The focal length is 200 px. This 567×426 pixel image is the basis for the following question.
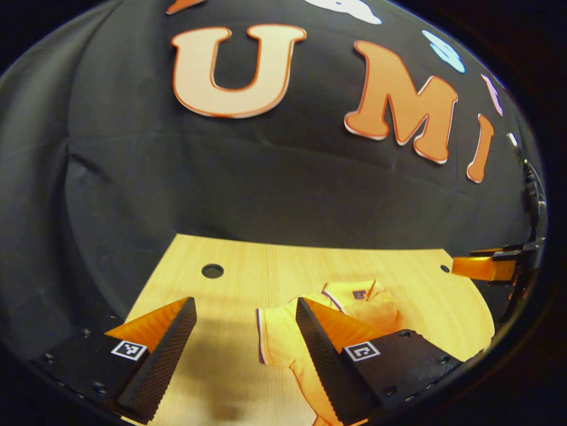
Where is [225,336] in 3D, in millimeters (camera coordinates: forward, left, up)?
(296, 96, -261)

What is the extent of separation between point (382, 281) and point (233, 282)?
0.42m

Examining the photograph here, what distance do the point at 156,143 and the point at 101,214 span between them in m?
0.28

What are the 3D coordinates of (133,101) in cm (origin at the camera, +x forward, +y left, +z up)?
(32.2, 35.4, 32.7)

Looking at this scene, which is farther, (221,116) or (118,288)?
(118,288)

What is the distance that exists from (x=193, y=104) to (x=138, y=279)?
667 millimetres

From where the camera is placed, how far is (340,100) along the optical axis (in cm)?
37.6

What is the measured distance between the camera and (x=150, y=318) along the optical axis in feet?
0.30

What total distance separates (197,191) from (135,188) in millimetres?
180

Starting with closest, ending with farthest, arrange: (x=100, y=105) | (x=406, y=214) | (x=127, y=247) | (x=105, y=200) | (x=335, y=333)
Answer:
(x=335, y=333)
(x=100, y=105)
(x=105, y=200)
(x=127, y=247)
(x=406, y=214)

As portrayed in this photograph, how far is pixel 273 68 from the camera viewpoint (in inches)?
13.06

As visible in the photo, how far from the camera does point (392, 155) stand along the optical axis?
1.552 ft

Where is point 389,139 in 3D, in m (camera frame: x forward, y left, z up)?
(0.443, -0.286, 0.212)

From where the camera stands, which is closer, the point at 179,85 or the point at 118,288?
the point at 179,85

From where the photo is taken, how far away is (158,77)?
31.0cm

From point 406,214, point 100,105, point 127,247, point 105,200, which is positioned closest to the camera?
point 100,105

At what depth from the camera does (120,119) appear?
1.074ft

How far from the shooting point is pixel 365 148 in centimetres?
46.0

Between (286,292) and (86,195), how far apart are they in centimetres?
61.0

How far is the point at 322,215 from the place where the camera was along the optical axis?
580mm

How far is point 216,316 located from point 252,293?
10.6 cm

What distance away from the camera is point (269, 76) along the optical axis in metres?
0.34

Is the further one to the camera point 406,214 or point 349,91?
point 406,214
